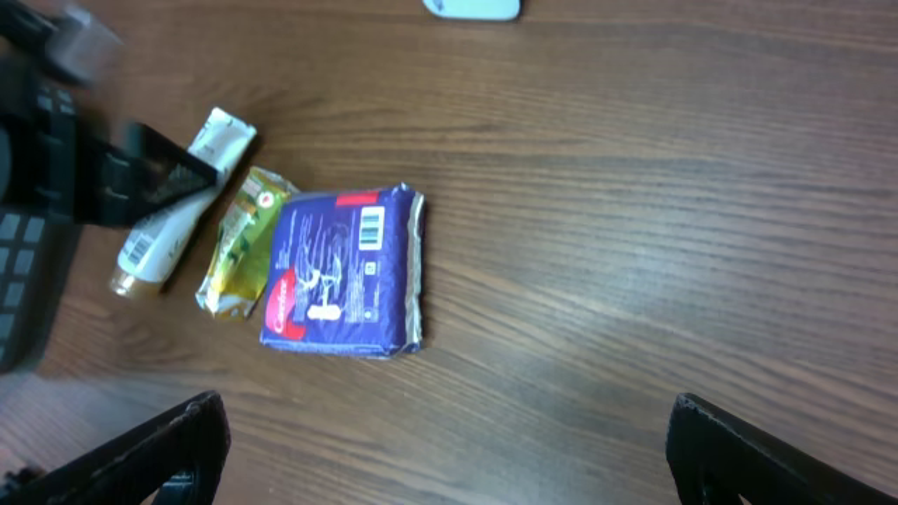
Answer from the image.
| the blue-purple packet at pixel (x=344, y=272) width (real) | 12.3 cm |
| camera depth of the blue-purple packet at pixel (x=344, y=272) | 34.3 cm |
